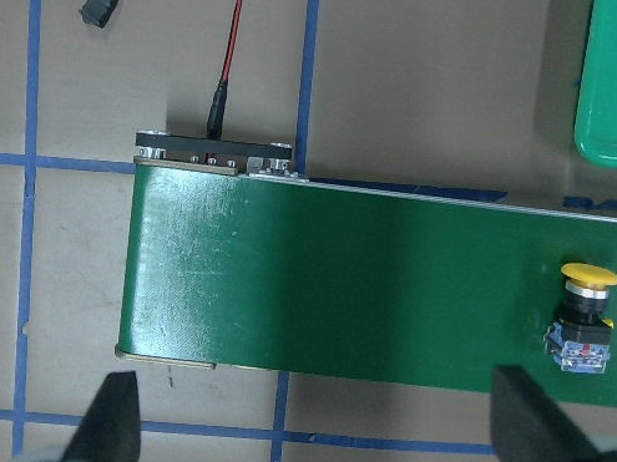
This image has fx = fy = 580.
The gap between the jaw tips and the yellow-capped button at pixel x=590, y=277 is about 14 inches.
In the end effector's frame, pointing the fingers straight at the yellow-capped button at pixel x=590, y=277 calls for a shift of 9 inches to the right and 2 inches down.
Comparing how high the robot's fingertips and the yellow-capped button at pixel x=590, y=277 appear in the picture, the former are lower.
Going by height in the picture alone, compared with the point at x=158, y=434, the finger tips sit higher.
